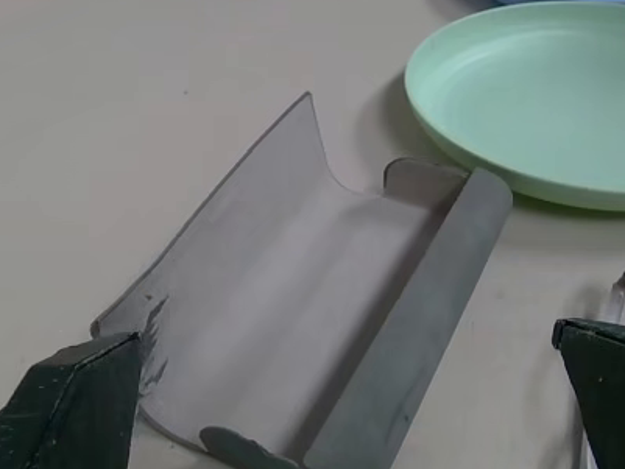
What's the spatial distance between the spot at pixel <429, 332> and the spot at pixel <55, 234>? (in mm) Roughly is fine. Just the number. Answer: 181
What's the spatial distance between the spot at pixel <624, 444> and the spot at pixel <19, 201>? (in mm) Roughly is fine. Just the number. Answer: 292
What's the spatial distance between the spot at pixel <187, 0> and the spot at pixel <387, 240>? (in mm) Roughly is fine. Just the number. Answer: 287
